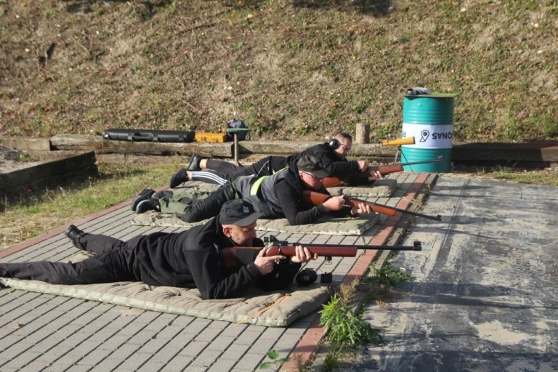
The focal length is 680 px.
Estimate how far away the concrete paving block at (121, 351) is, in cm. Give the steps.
Edge pixels: (107, 357), (138, 346)
Real size ≈ 23.8 cm
Size in the image = √((138 − 107)² + (357 − 346)²) = 33 px
Depth = focal length × real size ÷ size in the image = 680 × 23.8 ÷ 33 = 490.4 cm
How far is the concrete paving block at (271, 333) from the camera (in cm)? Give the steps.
Edge pixels: (261, 327), (284, 328)
Real size ≈ 17.2 cm
Size in the image = √((284 − 261)² + (328 − 327)²) = 23 px
Depth = focal length × real size ÷ size in the image = 680 × 17.2 ÷ 23 = 508.5 cm
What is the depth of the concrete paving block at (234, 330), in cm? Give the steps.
Edge pixels: (221, 333), (246, 324)
Real size ≈ 19.8 cm
Size in the image = √((246 − 221)² + (333 − 324)²) = 27 px
Depth = focal length × real size ÷ size in the image = 680 × 19.8 ÷ 27 = 498.7 cm
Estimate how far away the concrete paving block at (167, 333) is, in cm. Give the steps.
Edge pixels: (156, 336), (182, 327)
Real size ≈ 21.7 cm
Size in the image = √((182 − 156)² + (336 − 327)²) = 28 px
Depth = focal length × real size ÷ size in the image = 680 × 21.7 ÷ 28 = 527.0 cm
